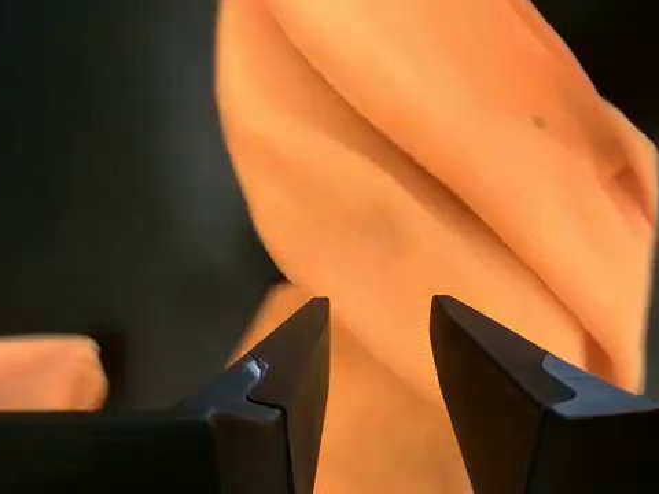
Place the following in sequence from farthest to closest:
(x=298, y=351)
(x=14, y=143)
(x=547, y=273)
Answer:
(x=14, y=143)
(x=547, y=273)
(x=298, y=351)

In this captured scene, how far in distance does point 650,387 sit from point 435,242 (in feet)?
0.48

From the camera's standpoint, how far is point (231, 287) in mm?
193

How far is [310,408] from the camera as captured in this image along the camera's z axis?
75 mm

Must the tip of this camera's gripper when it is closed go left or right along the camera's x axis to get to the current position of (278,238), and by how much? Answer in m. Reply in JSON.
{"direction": "left", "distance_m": 0.035}

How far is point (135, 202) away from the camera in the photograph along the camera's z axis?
188 mm

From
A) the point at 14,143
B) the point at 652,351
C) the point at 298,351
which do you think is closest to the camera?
the point at 298,351

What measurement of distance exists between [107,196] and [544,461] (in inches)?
7.17

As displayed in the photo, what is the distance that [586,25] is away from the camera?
0.639 ft

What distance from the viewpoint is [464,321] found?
3.50 inches

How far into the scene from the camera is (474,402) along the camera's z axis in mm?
81

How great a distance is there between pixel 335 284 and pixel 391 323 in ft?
0.08

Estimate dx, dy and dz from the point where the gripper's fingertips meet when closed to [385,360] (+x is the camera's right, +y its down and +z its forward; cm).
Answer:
(0.4, 2.1, 4.4)

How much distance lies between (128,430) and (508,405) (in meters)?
0.06

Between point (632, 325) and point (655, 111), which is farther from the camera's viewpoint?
point (655, 111)

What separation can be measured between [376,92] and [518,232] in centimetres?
7.4

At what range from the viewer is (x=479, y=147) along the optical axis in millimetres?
165

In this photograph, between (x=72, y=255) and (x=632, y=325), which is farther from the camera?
(x=72, y=255)

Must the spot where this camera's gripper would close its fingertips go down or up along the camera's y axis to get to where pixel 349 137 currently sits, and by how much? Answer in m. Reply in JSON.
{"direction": "up", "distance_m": 0.059}

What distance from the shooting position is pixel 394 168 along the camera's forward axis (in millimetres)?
168

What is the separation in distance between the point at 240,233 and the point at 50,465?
159mm

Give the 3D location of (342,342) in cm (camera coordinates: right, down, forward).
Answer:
(0.5, 3.4, 16.0)

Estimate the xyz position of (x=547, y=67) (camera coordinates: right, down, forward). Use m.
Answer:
(0.089, -0.073, 0.178)

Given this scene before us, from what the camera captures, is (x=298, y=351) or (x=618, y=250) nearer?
(x=298, y=351)

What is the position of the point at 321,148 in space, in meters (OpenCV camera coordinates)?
(-0.003, -0.037, 0.170)

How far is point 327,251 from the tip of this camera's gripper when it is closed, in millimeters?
61

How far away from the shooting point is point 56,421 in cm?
3.5
